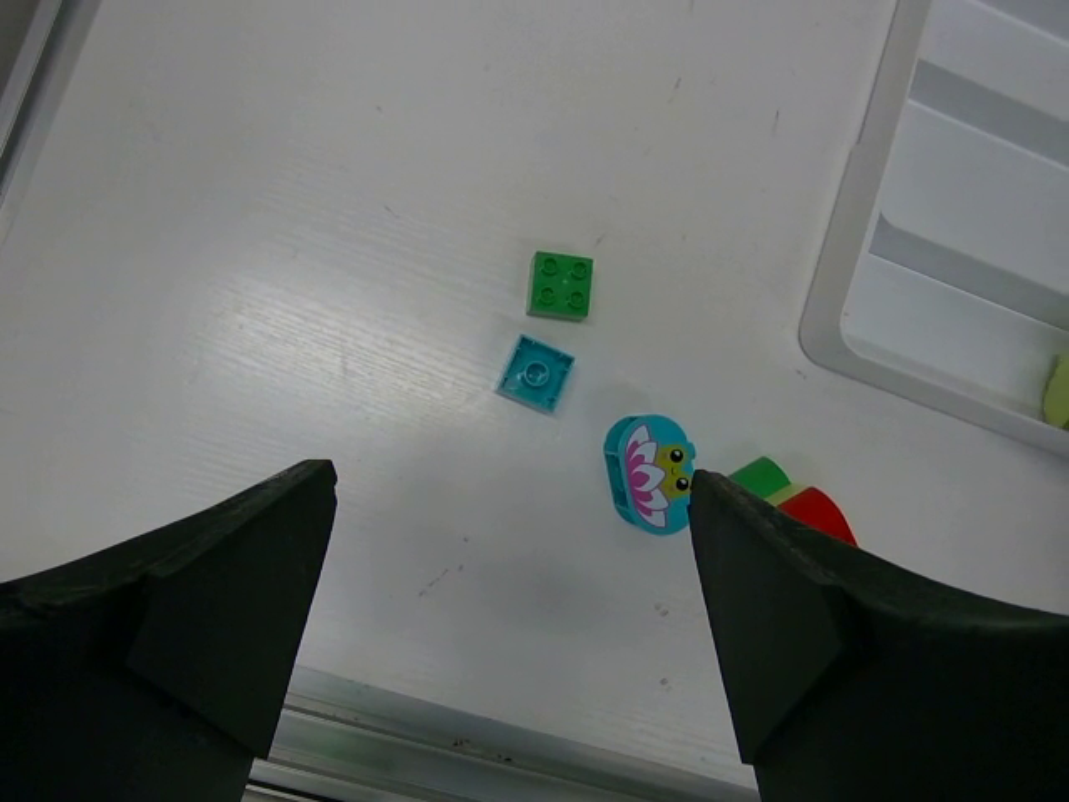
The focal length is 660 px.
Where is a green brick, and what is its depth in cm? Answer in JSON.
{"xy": [562, 279], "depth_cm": 34.9}
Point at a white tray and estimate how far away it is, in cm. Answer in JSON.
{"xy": [937, 304], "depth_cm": 39.9}
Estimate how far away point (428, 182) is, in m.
0.36
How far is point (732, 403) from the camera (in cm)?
37.9
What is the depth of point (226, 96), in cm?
34.5
